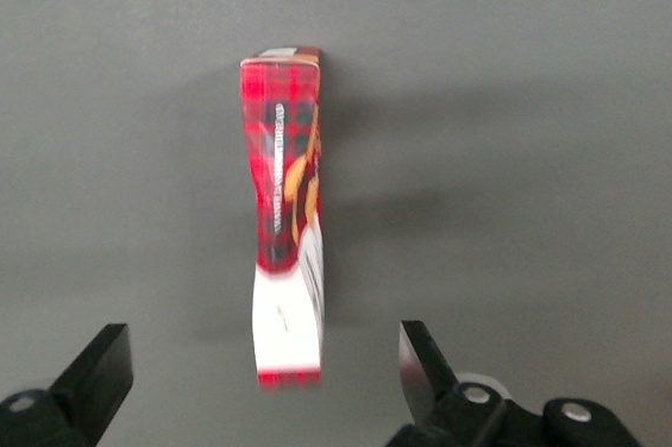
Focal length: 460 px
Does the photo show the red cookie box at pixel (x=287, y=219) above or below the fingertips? above
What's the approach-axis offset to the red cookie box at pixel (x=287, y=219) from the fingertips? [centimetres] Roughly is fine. 10 centimetres
